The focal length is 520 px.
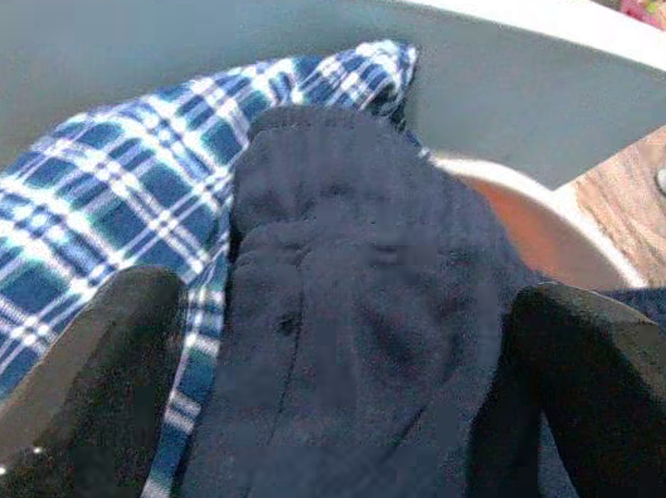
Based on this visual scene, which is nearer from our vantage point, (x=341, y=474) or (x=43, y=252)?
(x=341, y=474)

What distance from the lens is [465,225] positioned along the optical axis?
13.1 cm

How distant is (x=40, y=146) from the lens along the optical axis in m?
0.136

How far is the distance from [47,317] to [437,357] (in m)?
0.083

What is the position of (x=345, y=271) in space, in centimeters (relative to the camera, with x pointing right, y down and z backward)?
(0.2, 0.5, -10.6)

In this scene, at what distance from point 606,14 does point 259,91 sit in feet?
0.562

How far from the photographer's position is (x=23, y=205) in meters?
0.119

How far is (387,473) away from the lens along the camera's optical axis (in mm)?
86

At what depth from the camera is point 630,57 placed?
9.33 inches

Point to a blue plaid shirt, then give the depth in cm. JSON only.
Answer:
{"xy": [64, 265], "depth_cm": 11.4}

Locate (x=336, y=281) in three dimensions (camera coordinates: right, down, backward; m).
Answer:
(0.001, 0.007, -0.104)

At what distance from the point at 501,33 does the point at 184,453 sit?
7.14 inches

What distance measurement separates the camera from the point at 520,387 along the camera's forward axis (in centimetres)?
9.9

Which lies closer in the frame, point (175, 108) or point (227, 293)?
point (227, 293)

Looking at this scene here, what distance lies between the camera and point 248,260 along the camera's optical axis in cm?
11.0

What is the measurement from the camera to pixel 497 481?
91 mm

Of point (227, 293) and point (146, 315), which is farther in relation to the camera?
point (227, 293)

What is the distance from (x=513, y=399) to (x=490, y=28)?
0.481 ft
